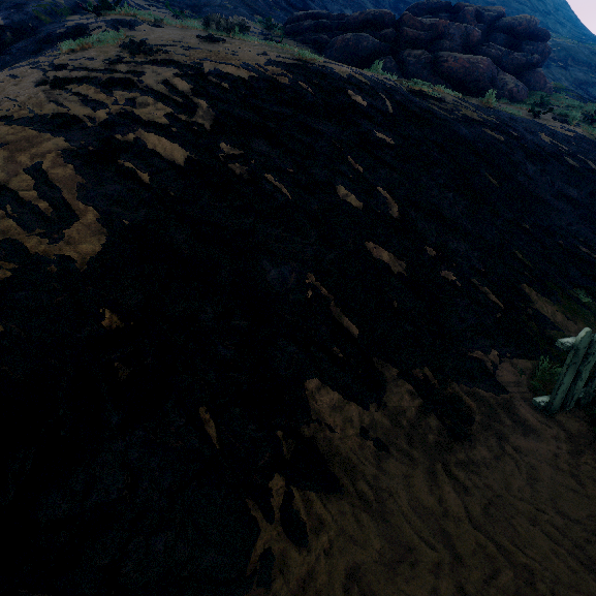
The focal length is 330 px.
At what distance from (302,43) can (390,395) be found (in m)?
17.3

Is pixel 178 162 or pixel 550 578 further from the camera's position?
pixel 178 162

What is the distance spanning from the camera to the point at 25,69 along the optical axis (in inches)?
244

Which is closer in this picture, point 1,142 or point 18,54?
point 1,142

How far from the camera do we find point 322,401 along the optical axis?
9.51 feet

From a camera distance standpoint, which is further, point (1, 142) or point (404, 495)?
point (1, 142)

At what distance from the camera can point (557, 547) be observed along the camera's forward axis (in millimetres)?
2316

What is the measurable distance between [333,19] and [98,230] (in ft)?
62.6

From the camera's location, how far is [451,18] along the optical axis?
1897 cm

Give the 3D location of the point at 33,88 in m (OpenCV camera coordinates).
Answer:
(-4.03, -3.18, 5.05)

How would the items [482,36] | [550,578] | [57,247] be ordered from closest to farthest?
[550,578] → [57,247] → [482,36]

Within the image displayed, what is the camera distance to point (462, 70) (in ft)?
46.2

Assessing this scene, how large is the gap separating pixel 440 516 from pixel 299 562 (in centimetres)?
115

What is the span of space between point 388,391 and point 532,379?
1.99 metres

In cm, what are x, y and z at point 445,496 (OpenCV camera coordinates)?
(116, 157, 258)

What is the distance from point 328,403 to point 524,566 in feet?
5.53

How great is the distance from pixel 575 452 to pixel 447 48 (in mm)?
17238

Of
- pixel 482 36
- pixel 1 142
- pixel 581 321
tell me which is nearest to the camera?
pixel 1 142

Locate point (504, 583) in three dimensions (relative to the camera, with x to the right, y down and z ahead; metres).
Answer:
(1.33, 1.85, 2.11)

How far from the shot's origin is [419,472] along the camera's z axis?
2.71 metres

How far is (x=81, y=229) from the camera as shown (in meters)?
3.02

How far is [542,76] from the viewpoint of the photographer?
17425 millimetres

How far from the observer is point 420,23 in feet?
48.4
